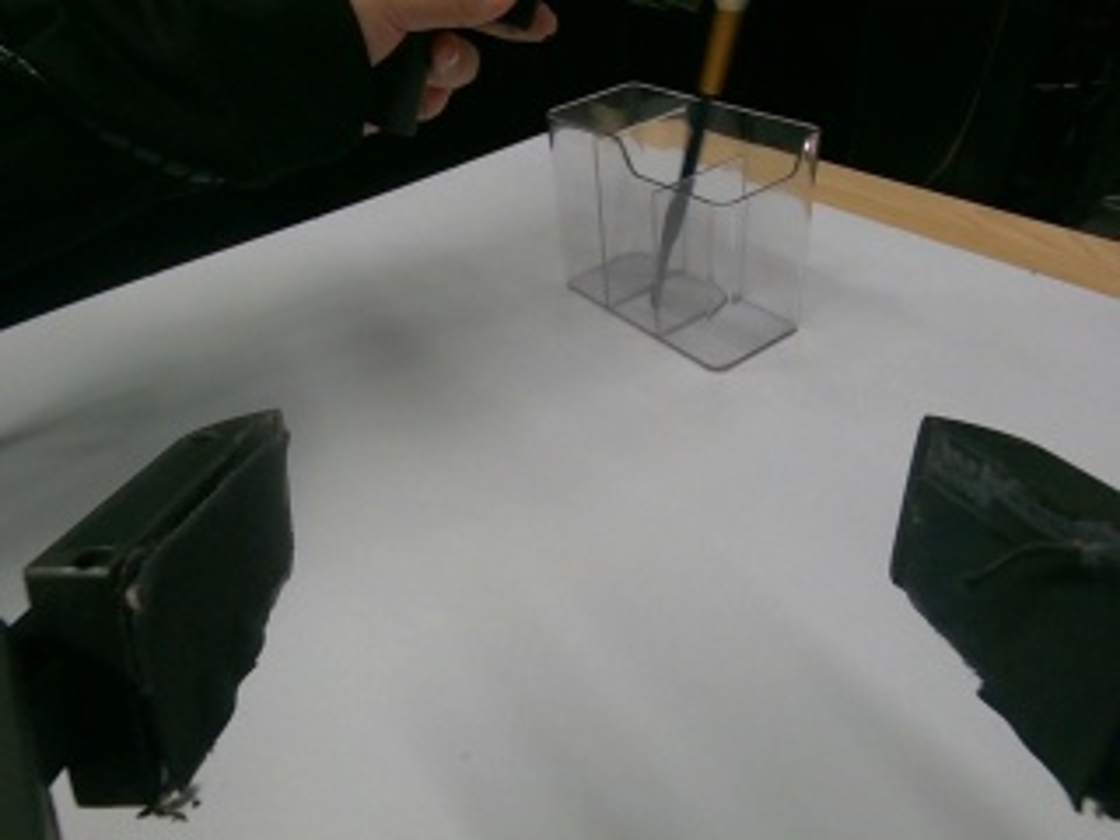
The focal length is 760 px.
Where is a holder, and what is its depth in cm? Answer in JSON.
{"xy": [687, 218], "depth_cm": 32.8}
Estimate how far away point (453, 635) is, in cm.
26.8
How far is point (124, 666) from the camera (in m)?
0.063
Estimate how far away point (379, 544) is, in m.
0.308
